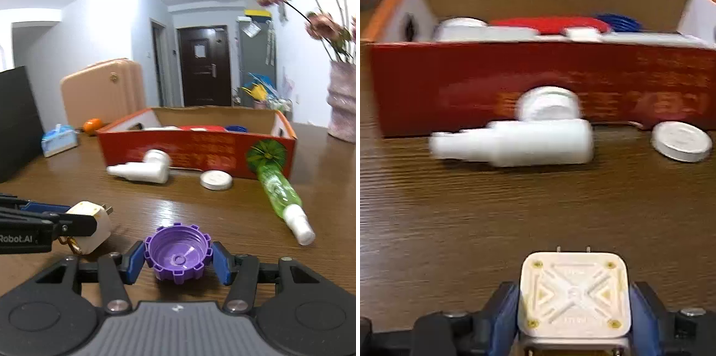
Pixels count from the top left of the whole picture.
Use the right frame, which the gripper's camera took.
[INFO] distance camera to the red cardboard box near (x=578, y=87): 0.31 m.
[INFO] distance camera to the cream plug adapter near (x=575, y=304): 0.14 m.
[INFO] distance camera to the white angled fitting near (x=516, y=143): 0.28 m.
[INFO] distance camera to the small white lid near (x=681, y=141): 0.32 m.
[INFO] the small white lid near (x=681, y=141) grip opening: 0.04 m.
